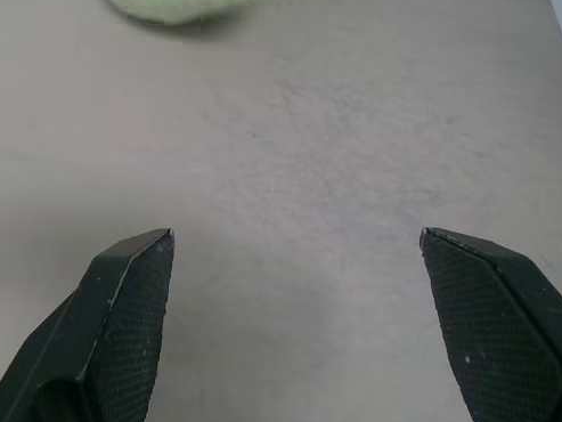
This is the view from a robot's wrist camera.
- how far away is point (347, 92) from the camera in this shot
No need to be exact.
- 264 mm.
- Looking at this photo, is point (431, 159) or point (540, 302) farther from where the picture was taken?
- Point (431, 159).
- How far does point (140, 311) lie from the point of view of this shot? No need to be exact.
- 78 mm.
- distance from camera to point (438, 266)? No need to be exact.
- 98 mm.
